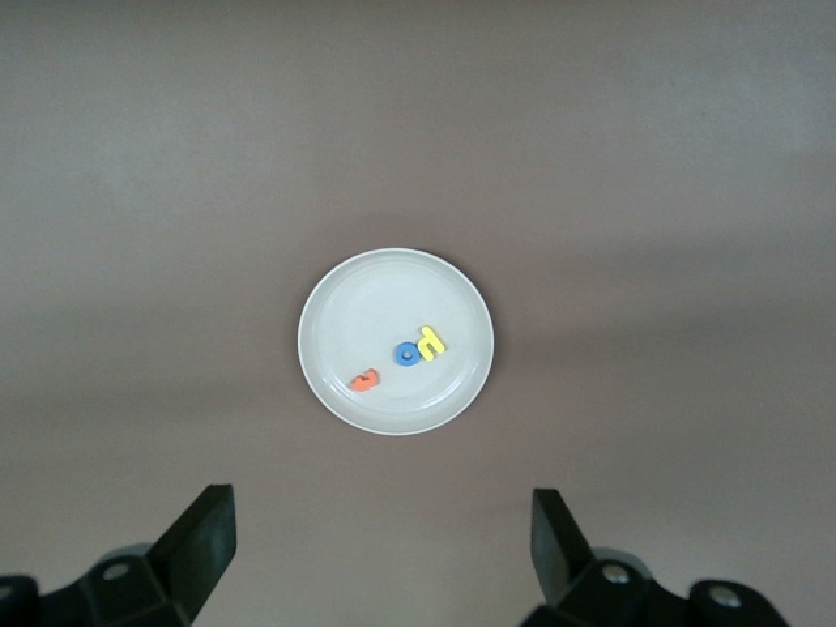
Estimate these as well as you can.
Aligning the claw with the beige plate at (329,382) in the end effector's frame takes 8.3cm to the left and 5.4cm down.
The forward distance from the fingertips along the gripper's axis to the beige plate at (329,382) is 37.0cm.
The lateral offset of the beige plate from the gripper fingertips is 8.3cm to the left.
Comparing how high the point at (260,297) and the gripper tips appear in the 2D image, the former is higher.
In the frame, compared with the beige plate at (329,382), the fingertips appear lower.
